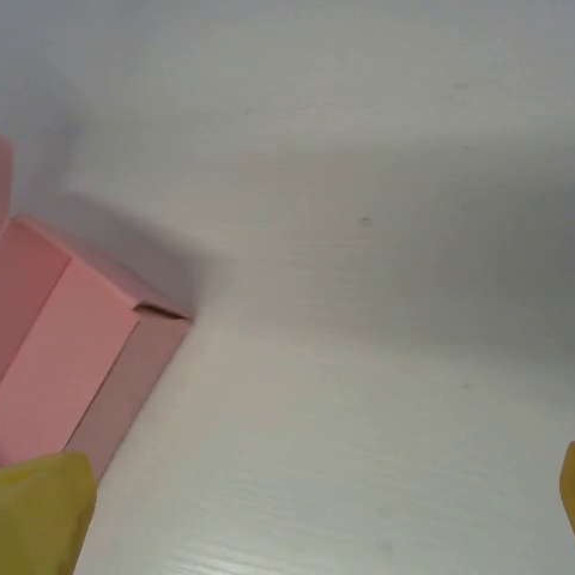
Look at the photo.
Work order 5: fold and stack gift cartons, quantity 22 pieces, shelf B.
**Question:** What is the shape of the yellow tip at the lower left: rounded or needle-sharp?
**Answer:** Rounded

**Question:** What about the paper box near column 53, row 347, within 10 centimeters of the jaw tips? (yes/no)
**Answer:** no

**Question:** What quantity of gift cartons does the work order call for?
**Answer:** The work order calls for 22 pieces.

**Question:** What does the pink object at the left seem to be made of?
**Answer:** Cardboard or stiff paper

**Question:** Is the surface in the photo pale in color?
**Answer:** Yes, it is

